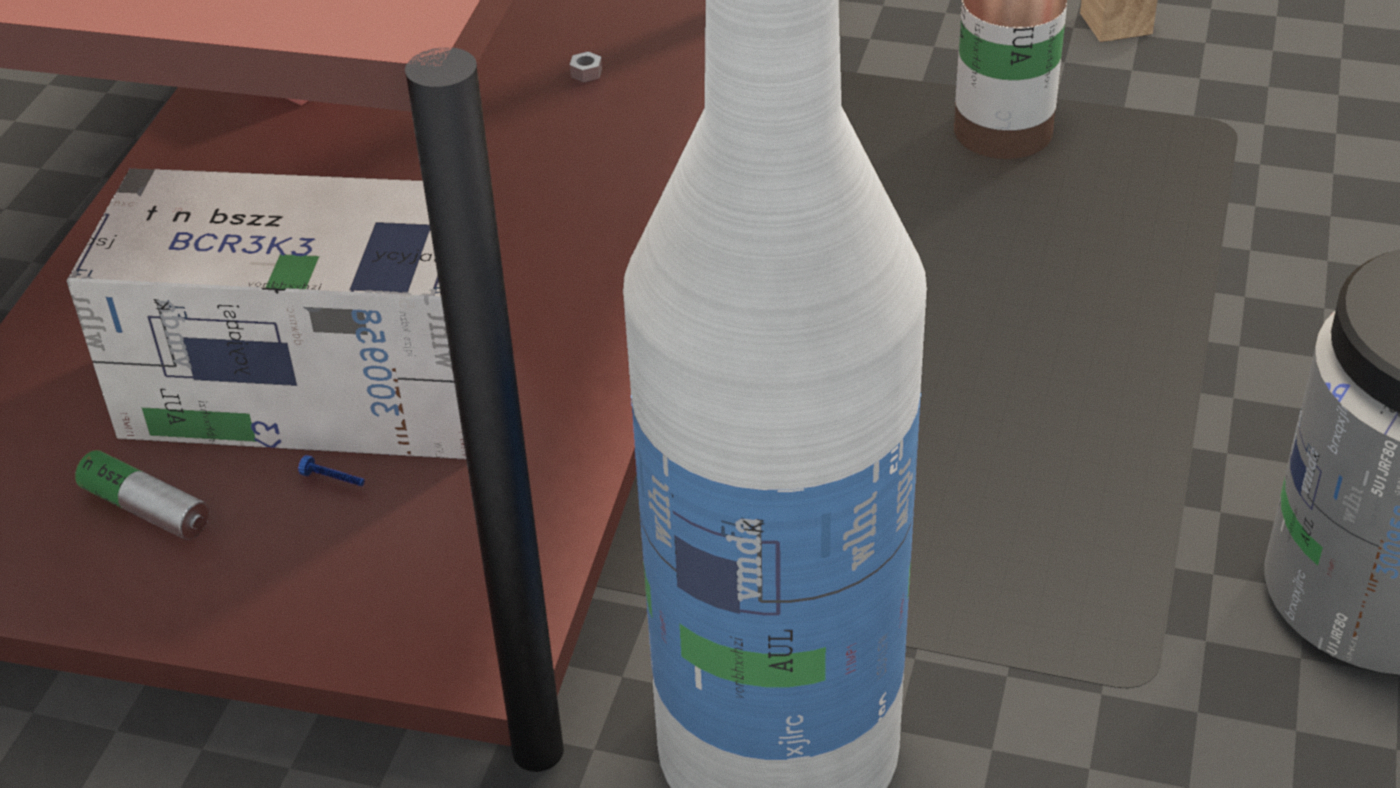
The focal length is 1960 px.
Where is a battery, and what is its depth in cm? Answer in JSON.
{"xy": [142, 494], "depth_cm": 67.2}
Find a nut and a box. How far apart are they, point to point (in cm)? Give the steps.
Nut: pixel (585, 67), depth ≈ 87.1 cm
Box: pixel (269, 314), depth ≈ 66.2 cm
Difference in the image plane ≈ 15.1 cm
Depth difference = 87.1 − 66.2 = 20.9 cm
Total distance = √(difference in the image plane² + depth difference²) = √(15.1² + 20.9²) = 25.8 cm
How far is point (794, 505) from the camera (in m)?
0.494
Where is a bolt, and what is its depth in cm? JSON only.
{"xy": [311, 467], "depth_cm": 69.1}
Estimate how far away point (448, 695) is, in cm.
62.0
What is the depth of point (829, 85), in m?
0.444
